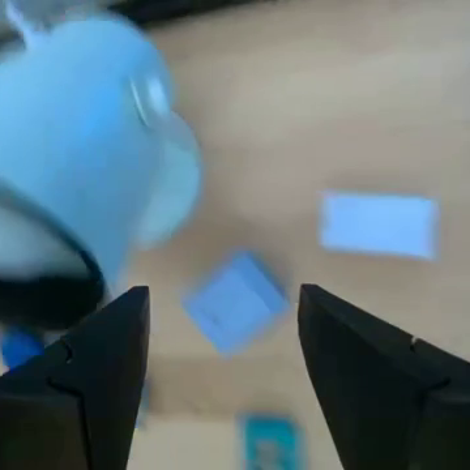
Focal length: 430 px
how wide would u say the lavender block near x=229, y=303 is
6 centimeters
